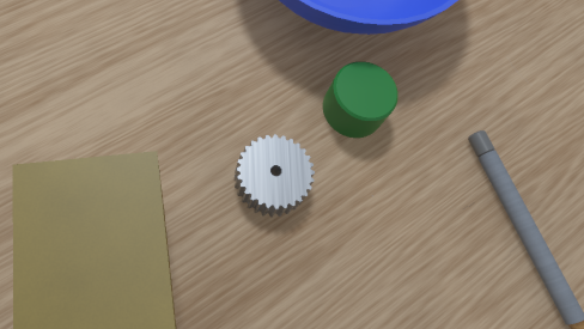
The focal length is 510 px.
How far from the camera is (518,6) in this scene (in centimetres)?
35.6

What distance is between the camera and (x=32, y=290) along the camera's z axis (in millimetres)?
163

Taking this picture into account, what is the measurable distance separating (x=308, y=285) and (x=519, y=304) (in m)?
0.117

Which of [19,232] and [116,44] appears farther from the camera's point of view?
[116,44]

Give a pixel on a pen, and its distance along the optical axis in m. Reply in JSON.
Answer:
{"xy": [533, 239], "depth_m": 0.284}

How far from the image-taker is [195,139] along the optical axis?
0.903ft

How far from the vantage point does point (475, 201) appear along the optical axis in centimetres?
29.7

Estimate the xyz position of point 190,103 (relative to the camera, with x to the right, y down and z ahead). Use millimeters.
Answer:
(-57, -34, 282)

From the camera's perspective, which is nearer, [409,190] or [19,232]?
[19,232]

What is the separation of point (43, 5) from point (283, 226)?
18.6 cm

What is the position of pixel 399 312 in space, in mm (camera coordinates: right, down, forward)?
(55, 76, 265)

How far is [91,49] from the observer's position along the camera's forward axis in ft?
0.923

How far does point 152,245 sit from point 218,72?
143 millimetres

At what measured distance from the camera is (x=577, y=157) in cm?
32.1

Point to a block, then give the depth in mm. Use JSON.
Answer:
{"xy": [92, 273], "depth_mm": 168}

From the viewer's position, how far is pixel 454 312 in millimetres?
271

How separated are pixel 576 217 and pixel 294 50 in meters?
0.192

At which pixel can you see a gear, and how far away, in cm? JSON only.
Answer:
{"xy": [268, 187], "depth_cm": 25.7}

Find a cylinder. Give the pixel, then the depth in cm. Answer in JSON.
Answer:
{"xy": [359, 99], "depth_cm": 27.5}

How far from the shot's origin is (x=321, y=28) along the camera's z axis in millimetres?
318
